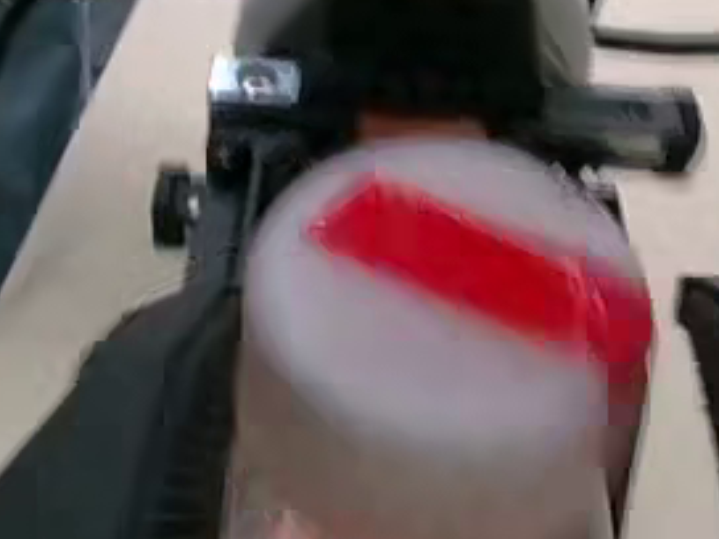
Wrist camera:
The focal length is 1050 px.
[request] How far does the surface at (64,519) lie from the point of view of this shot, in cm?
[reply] 6.5
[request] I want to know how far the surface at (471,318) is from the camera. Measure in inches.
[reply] 4.1
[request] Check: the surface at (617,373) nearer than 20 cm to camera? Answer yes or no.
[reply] yes
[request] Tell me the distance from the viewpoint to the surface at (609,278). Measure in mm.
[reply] 106
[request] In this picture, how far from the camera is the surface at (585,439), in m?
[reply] 0.100
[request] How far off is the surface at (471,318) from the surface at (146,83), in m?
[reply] 0.369
